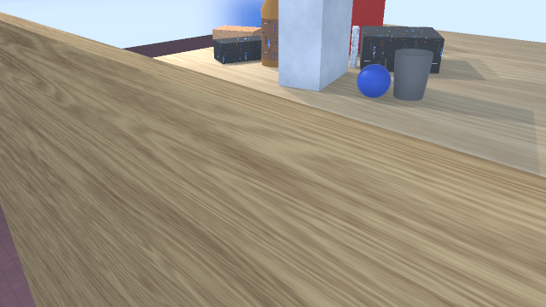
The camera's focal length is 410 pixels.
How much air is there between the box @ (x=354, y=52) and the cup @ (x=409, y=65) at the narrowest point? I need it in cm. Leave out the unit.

17.8

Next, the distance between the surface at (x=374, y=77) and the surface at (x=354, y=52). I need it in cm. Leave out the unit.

22.8

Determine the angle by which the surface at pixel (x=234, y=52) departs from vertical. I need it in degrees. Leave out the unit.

0

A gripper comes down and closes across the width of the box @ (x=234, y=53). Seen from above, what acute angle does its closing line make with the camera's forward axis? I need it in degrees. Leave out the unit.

25

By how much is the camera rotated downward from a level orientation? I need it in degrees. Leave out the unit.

26

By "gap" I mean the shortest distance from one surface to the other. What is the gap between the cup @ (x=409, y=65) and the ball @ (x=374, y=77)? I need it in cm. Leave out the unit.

0.7

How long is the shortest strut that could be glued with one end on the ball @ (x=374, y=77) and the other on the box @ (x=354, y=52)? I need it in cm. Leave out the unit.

17.5

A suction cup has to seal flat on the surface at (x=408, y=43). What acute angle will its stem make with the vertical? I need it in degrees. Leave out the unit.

90

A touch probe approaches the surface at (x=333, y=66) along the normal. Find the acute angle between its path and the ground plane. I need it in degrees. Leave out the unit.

0

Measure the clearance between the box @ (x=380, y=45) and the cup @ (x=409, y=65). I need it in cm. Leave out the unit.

13.4

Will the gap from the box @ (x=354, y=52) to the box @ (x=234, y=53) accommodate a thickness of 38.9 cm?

no

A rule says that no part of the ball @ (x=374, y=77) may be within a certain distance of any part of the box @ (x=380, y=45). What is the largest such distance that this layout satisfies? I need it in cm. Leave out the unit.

15.0

